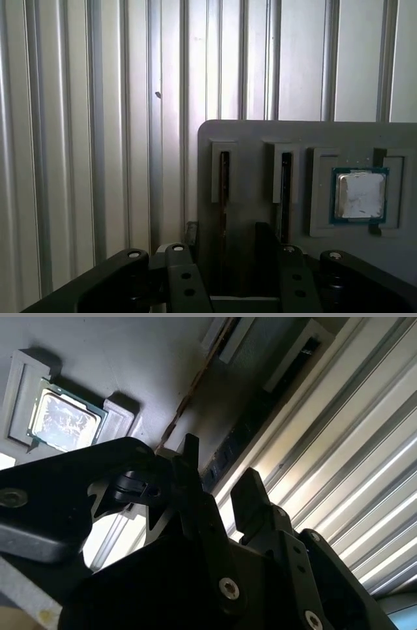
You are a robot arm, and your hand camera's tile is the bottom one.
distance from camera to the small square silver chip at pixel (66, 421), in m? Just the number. 0.143
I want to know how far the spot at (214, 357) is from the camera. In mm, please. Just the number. 139
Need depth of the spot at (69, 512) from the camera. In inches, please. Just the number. 2.7
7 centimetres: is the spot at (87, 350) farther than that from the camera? Yes
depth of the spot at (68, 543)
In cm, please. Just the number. 6.2
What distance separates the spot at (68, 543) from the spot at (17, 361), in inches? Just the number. 4.7
